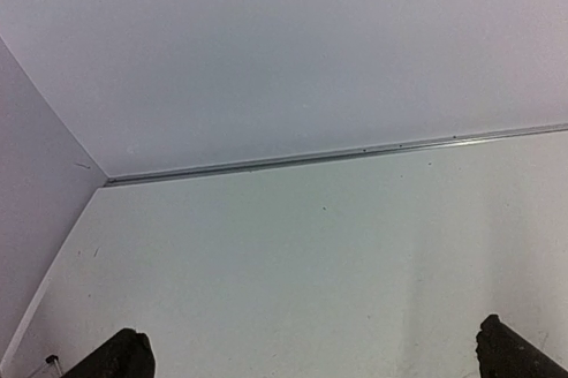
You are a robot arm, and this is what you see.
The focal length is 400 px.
end effector advance needed to reach the whiteboard at 317,295	290 millimetres
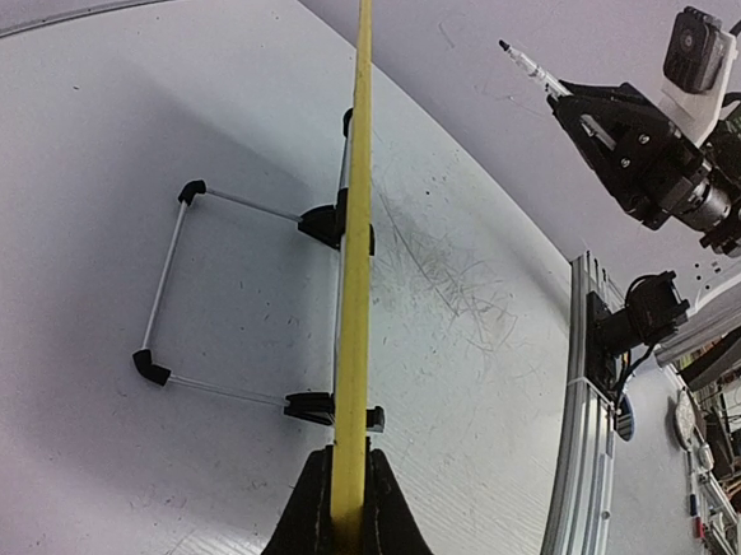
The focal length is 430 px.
end effector advance needed to reach the marker at 555,89	193 millimetres
